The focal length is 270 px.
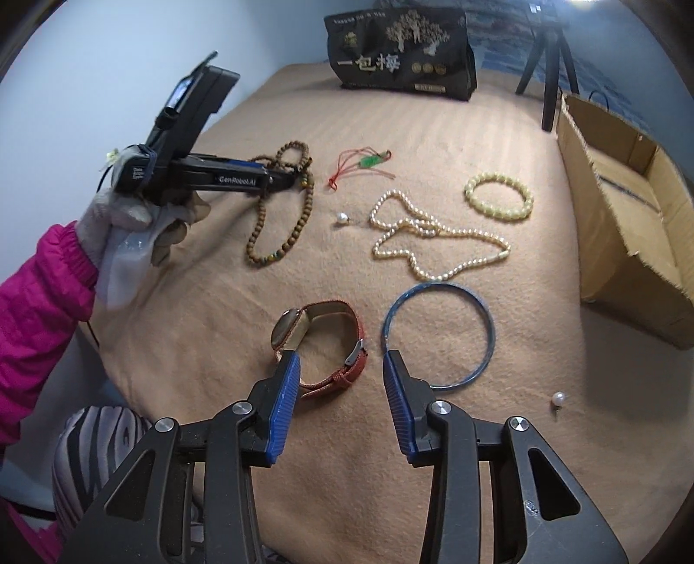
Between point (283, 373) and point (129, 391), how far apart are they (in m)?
0.23

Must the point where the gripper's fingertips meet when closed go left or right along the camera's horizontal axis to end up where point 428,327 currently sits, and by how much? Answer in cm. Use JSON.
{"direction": "right", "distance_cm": 5.3}

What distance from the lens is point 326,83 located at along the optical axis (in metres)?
0.41

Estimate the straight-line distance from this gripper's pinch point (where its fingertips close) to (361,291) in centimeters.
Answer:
6.4

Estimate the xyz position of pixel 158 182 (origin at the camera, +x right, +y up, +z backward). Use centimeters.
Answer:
(-13.2, 7.6, -14.8)

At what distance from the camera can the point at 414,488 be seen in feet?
0.38

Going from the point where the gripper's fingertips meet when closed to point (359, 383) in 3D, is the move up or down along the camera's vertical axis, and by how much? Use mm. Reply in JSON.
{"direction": "down", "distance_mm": 21}

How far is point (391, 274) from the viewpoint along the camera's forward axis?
181mm

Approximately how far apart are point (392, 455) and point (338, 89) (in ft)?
1.68

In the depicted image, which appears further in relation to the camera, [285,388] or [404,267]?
[404,267]

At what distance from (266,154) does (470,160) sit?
0.25 meters

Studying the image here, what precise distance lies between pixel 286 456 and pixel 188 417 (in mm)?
91

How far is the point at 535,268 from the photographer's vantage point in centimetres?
15.4

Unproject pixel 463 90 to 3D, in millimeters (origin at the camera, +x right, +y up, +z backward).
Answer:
(172, 278, -270)

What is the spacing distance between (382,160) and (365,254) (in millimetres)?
116

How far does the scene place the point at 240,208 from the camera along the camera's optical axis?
26.6 centimetres

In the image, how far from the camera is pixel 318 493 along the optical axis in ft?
0.41

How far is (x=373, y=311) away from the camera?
0.17m

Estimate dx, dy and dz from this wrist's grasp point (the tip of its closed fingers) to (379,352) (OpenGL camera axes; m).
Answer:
(0.022, -0.003, -0.030)

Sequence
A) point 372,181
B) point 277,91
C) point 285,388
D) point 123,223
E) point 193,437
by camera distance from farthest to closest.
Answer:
point 277,91 > point 372,181 > point 123,223 > point 285,388 > point 193,437

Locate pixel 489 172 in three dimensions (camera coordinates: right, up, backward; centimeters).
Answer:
(13.8, 10.8, -20.5)

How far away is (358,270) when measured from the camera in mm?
190

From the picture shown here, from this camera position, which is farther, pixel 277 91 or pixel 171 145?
pixel 277 91

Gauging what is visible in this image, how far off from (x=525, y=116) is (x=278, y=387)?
41.6cm

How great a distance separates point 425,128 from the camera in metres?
0.26

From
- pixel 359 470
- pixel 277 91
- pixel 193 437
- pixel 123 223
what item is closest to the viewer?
pixel 193 437

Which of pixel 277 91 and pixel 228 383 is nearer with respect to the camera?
pixel 228 383
